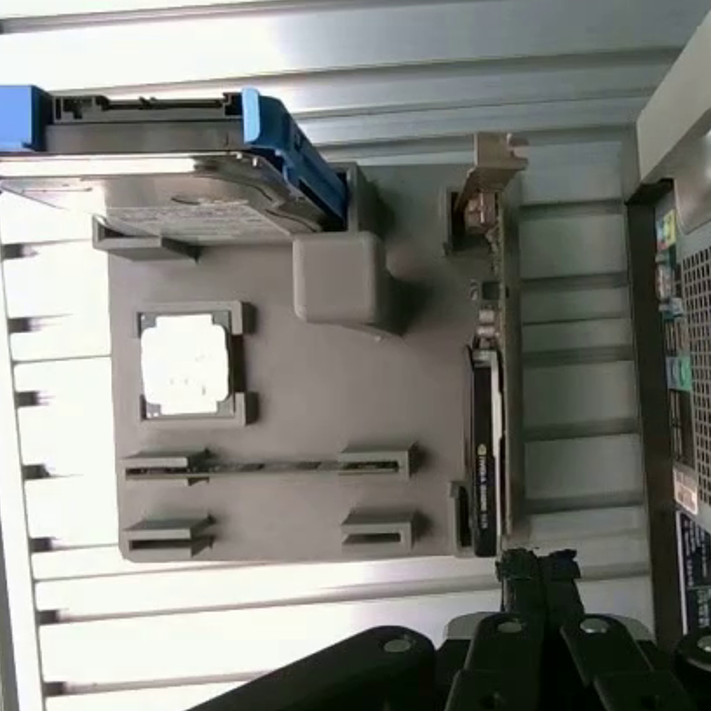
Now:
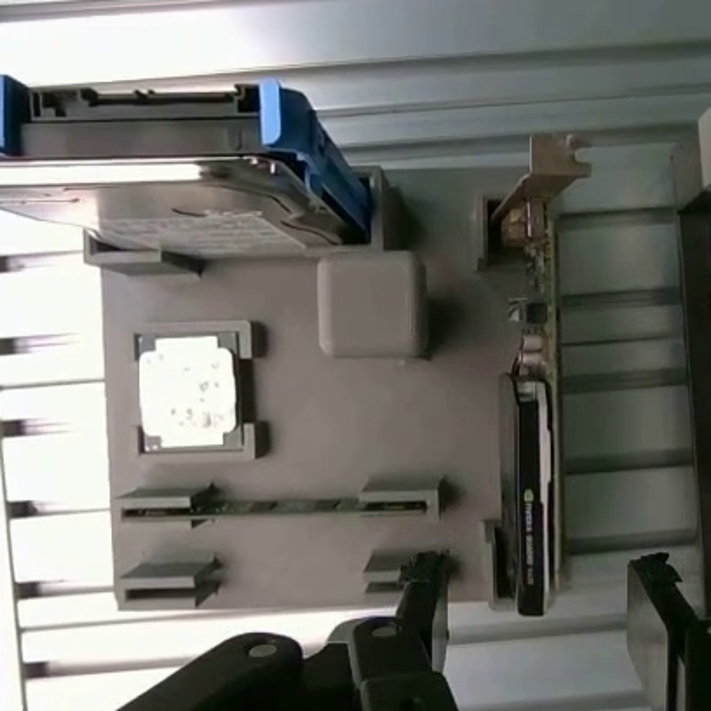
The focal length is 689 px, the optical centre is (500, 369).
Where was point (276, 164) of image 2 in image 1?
[257, 159]
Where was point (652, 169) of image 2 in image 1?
[605, 165]
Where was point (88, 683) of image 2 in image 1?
[95, 629]
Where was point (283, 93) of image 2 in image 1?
[261, 99]
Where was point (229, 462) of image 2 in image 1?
[222, 428]
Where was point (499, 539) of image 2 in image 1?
[462, 495]
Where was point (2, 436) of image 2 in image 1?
[18, 406]
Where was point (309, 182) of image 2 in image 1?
[287, 174]
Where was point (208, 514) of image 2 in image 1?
[203, 473]
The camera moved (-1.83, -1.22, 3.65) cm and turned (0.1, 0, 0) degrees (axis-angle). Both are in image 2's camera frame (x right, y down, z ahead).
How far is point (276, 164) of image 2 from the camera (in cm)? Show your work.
Same point in image 1: (257, 159)
Lens distortion: small
Corrected for the turn = (257, 159) rotated by (-0.1, 0, 0) degrees = (257, 160)
Shift in x = 257 - 276 = -19 px
Pixels from centre = 257 - 500 = -243 px
Depth = (focal length · move right - pixels from centre · move ahead) / shift = (689 · (-1.83) - (-243) · 3.65) / (-19) = (-1260.87 - (-886.95)) / (-19) = -373.92 / (-19) = 19.7 cm
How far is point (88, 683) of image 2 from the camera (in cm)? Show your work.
Same point in image 1: (95, 629)
Lens distortion: small
Corrected for the turn = (95, 629) rotated by (-0.1, 0, 0) degrees = (95, 630)
Shift in y = 630 - 683 = -53 px
Pixels from centre = 630 - 369 = 261 px
Depth = (focal length · move down - pixels from centre · move ahead) / shift = (689 · (-1.22) - 261 · 3.65) / (-53) = (-840.58 - 952.65) / (-53) = -1793.23 / (-53) = 33.8 cm
